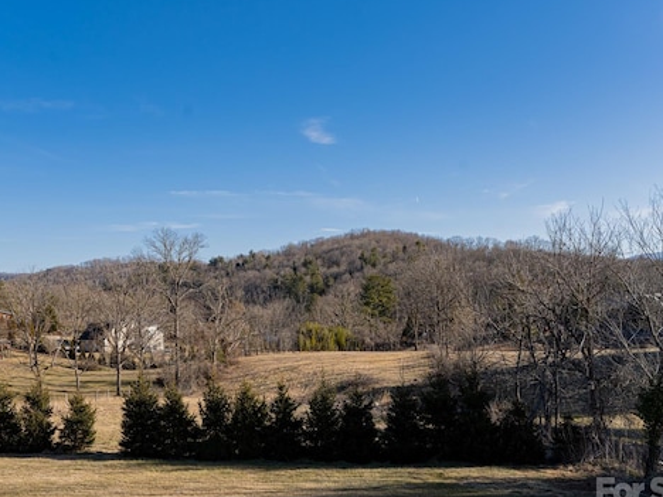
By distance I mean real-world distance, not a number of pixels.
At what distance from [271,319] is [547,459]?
45983 millimetres

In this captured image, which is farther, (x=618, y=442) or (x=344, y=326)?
(x=344, y=326)

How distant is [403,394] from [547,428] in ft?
14.8

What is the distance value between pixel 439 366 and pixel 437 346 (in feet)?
31.3

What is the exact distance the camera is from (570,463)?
43.3 ft

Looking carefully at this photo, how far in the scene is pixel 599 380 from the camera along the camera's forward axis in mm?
14486

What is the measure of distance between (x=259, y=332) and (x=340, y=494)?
45544 millimetres

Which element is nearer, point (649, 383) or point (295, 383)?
point (649, 383)

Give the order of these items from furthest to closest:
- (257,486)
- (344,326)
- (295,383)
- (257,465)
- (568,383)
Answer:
(344,326), (295,383), (568,383), (257,465), (257,486)

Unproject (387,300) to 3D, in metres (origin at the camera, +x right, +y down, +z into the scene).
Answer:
(6.57, 6.43, 57.08)

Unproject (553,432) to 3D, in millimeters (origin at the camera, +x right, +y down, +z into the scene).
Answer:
(6353, 5357, 14037)

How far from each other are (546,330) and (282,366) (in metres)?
24.8

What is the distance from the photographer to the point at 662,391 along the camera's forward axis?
11.6 metres

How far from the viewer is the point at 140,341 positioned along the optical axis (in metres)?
35.0

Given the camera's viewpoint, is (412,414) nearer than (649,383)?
No

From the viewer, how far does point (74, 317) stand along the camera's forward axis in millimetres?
36048

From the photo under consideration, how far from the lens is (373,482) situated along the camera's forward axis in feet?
36.9

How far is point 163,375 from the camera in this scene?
33786 millimetres

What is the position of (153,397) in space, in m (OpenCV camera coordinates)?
(-5.81, 4.87, 14.62)

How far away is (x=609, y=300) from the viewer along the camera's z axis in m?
16.5

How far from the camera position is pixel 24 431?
47.9 ft

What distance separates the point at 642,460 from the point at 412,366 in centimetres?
2246

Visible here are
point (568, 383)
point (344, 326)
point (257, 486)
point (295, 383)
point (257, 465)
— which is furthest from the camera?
point (344, 326)
